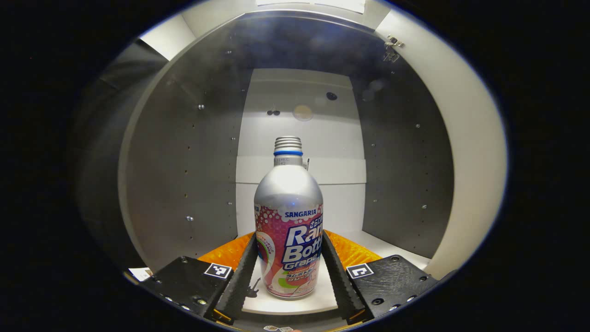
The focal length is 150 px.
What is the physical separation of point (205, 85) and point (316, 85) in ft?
1.16

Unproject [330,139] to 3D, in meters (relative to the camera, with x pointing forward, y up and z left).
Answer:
(0.375, 0.078, -0.097)

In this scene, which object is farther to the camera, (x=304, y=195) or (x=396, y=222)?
(x=396, y=222)

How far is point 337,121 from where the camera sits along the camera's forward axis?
0.39 meters

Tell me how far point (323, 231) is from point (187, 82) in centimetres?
23.6

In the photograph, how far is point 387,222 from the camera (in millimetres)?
256

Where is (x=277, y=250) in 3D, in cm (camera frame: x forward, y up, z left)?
(9.4, -7.1, 1.2)

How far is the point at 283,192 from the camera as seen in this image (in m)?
0.10

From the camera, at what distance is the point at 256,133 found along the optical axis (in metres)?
0.36

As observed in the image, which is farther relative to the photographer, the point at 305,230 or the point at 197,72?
the point at 197,72

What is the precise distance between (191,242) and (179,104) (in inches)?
7.18

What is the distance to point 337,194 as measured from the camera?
352mm

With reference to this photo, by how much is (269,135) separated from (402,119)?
1.006 feet

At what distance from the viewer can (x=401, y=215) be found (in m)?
0.22

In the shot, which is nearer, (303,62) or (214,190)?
(214,190)

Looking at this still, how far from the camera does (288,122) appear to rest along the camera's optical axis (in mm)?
371

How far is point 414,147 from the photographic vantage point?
19.2cm

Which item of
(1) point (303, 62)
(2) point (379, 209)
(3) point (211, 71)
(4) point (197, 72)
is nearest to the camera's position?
(4) point (197, 72)

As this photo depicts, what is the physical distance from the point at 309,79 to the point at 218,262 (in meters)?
0.53

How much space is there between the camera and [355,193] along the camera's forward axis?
358 millimetres

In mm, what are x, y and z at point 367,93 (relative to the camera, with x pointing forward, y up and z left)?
(324, 228, -204)

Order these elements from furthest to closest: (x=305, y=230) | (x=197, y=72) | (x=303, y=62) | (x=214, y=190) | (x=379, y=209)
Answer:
(x=303, y=62) > (x=379, y=209) > (x=214, y=190) > (x=197, y=72) > (x=305, y=230)

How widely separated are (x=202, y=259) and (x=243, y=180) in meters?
0.26
